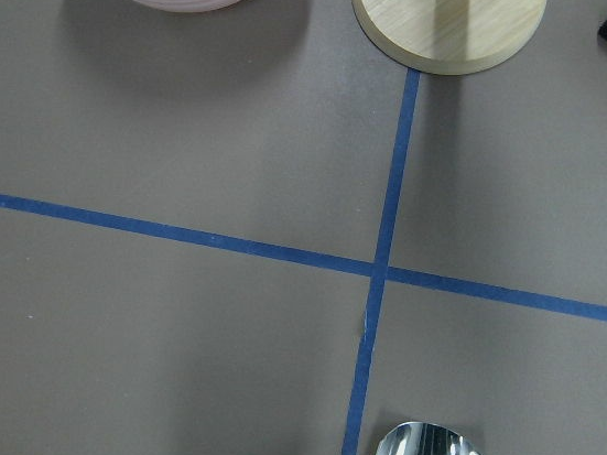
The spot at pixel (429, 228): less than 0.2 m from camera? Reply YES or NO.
NO

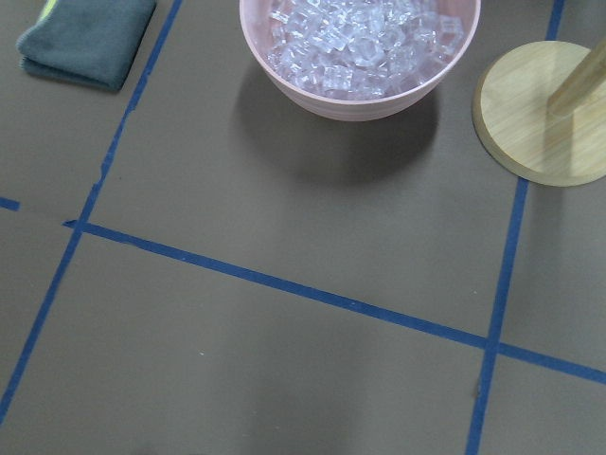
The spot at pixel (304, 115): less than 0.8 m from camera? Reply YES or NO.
YES

